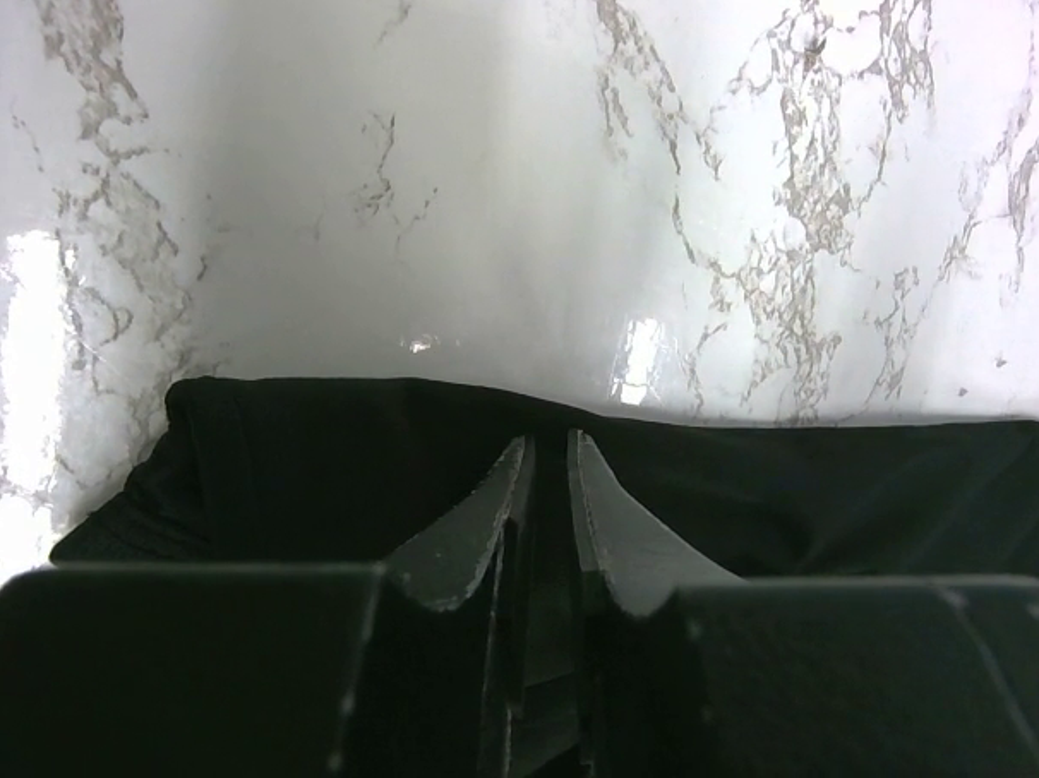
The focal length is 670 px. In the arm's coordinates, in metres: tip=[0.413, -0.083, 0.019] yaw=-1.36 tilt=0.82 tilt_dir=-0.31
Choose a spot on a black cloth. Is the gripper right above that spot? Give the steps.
Black cloth: at (276, 468)
Where the gripper would land: (541, 449)
Error right in the picture ≈ -0.056 m
Error up in the picture ≈ 0.005 m (measured parallel to the ground, though from here the point appears below the landing spot)
Picture right, in the arm's axes = (cos(yaw), sin(yaw)) = (cos(-1.36), sin(-1.36)) = (0.209, -0.978)
Picture up, in the arm's axes = (-sin(yaw), cos(yaw)) = (0.978, 0.209)
Move = error right * picture right + error up * picture up = -0.056 * (0.209, -0.978) + 0.005 * (0.978, 0.209) = (-0.007, 0.056) m
New position = tip + move = (0.413, -0.083) + (-0.007, 0.056) = (0.406, -0.027) m
Length of the move = sqrt((-0.007)^2 + 0.056^2) = 0.056 m
Lined up (within 0.02 m)? 0.056 >= 0.02, so no
